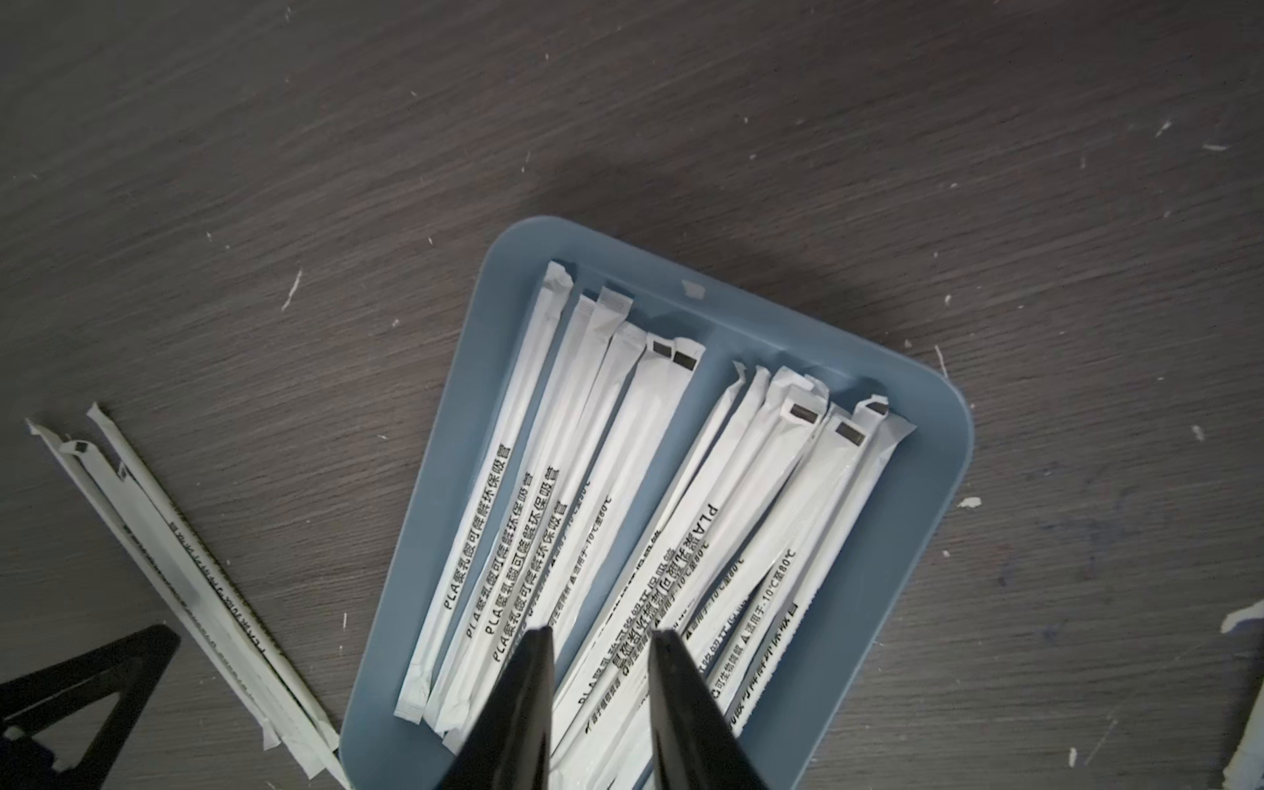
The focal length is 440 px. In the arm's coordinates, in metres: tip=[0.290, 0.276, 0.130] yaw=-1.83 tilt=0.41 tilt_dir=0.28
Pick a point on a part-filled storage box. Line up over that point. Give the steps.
Part-filled storage box: at (882, 548)
Where the gripper would land: (668, 491)
Gap right in the image ≈ 0.086 m
Gap up in the image ≈ -0.013 m
Image right, in the arm's axes = (cos(yaw), sin(yaw)) = (cos(-1.83), sin(-1.83)) = (-0.256, -0.967)
Image up, in the arm's axes = (-sin(yaw), cos(yaw)) = (0.967, -0.256)
Move = gap right × image right + gap up × image up = 0.086 × (-0.256, -0.967) + (-0.013) × (0.967, -0.256) = (-0.035, -0.080) m
New position = tip + move = (0.290, 0.276) + (-0.035, -0.080) = (0.255, 0.196) m
Length of the move = √((-0.035)² + (-0.080)²) = 0.087 m
Lined up before the move (within 0.02 m)? 0.087 ≥ 0.02, so no
